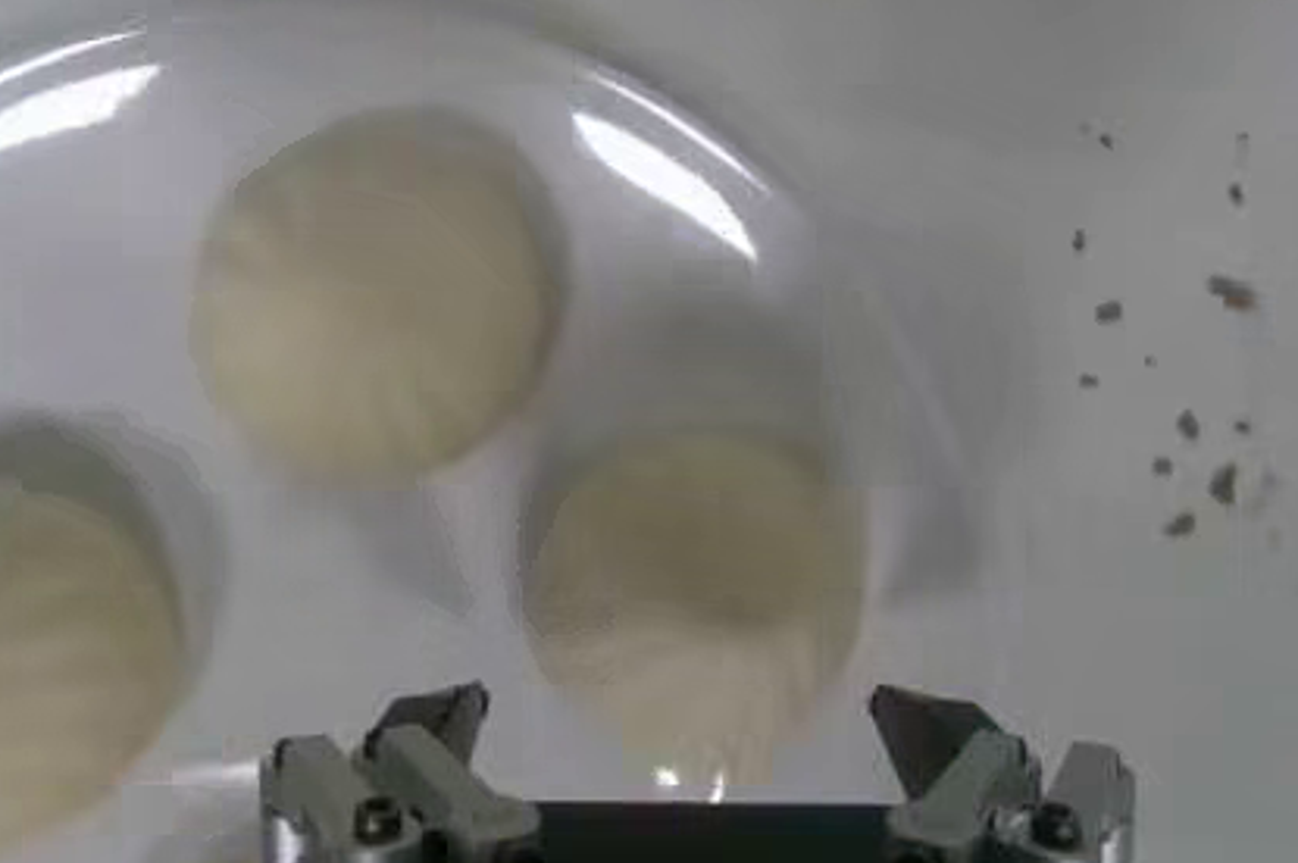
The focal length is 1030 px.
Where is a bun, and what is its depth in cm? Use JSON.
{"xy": [695, 586], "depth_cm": 26.4}
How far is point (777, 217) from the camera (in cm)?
25.4
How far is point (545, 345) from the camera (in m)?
0.257
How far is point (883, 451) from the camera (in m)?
0.263
